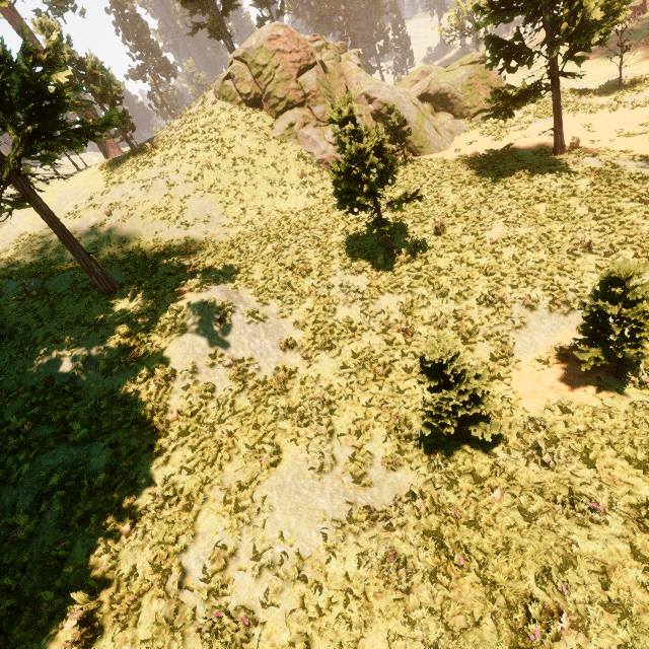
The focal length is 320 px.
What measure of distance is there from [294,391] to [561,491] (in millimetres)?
7227

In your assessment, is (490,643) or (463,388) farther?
(463,388)

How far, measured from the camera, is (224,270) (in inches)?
610

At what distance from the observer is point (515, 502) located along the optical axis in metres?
6.76

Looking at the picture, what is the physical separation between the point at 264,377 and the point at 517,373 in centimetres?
813

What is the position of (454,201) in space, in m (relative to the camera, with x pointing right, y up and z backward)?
(6.52, 6.16, -16.23)

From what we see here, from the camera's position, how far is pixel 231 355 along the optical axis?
454 inches

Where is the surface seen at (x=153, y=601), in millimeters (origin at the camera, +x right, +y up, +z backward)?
(-3386, -5495, -6430)

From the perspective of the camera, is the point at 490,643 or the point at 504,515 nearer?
the point at 490,643

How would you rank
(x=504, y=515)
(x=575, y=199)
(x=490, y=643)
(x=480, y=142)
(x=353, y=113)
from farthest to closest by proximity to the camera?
(x=480, y=142)
(x=575, y=199)
(x=353, y=113)
(x=504, y=515)
(x=490, y=643)

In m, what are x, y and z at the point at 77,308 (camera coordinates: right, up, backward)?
(-10.97, 0.70, -14.41)

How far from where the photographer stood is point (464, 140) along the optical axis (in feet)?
83.1

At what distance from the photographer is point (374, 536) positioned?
685 cm

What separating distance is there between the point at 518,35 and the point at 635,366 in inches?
642

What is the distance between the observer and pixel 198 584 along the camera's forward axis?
6492 mm

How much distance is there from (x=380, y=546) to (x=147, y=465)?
249 inches

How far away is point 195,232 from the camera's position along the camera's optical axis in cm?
2100

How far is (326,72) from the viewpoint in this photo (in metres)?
27.4

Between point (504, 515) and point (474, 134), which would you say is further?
point (474, 134)

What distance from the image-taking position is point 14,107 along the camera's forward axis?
9875 millimetres

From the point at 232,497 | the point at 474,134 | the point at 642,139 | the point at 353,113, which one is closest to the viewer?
the point at 232,497

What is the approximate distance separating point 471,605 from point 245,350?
8963 millimetres

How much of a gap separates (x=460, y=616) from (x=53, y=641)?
763cm
